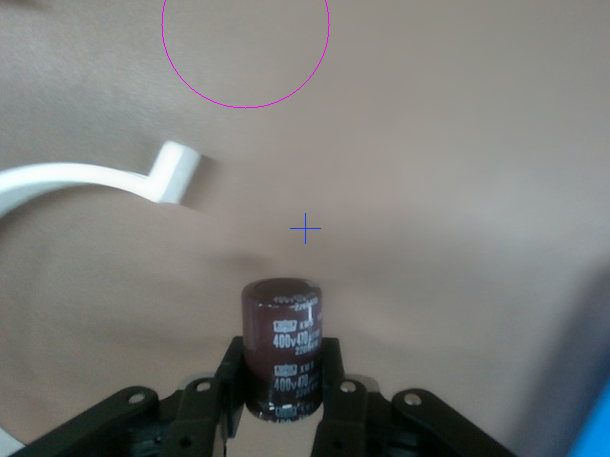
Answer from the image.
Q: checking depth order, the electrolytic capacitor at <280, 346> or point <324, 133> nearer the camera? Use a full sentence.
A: Between the electrolytic capacitor at <280, 346> and point <324, 133>, the lens is nearest to the electrolytic capacitor at <280, 346>.
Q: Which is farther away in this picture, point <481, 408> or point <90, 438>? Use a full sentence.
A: As for point <481, 408> and point <90, 438>, the farther away is point <481, 408>.
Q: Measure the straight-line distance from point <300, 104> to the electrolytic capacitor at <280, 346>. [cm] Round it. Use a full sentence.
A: Taking depth into account, point <300, 104> and the electrolytic capacitor at <280, 346> are 11 centimeters apart.
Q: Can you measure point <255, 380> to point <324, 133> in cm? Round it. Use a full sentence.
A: From point <255, 380> to point <324, 133> it is 11 centimeters.
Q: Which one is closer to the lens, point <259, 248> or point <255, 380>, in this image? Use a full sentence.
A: Between point <255, 380> and point <259, 248>, the nearer to the camera turns out to be point <255, 380>.
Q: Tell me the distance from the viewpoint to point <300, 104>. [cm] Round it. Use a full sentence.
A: Point <300, 104> is at a depth of 17 centimeters.
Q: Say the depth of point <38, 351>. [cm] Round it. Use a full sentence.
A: From the lens, point <38, 351> is about 18 centimeters away.
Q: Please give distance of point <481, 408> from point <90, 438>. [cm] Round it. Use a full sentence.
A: Between point <481, 408> and point <90, 438>, the distance is 18 centimeters.
